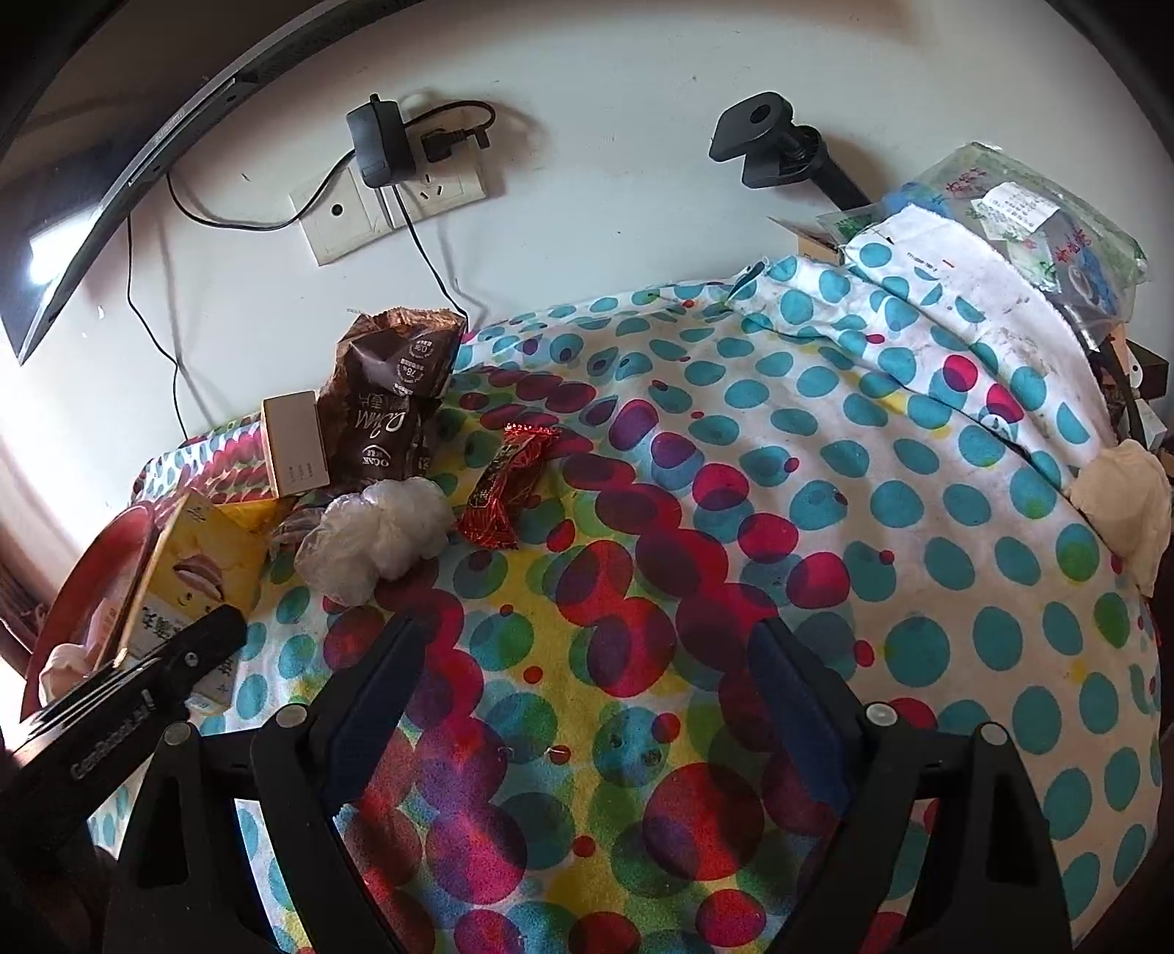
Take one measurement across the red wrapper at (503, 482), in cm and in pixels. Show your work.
Physical size ≈ 2.4 cm
Endpoints: (482, 474), (532, 493)
Size in pixels = √((532 − 482)² + (493 − 474)²) = 53 px
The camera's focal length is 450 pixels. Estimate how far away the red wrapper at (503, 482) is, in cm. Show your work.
Depth = focal length × physical size / size in pixels = 450 × 2.4 / 53 = 20.4 cm
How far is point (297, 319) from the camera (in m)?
0.360
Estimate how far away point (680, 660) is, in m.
0.128
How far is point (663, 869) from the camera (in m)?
0.087
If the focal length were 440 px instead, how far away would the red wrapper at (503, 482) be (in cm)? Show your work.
Depth = focal length × physical size / size in pixels = 440 × 2.4 / 53 = 19.9 cm
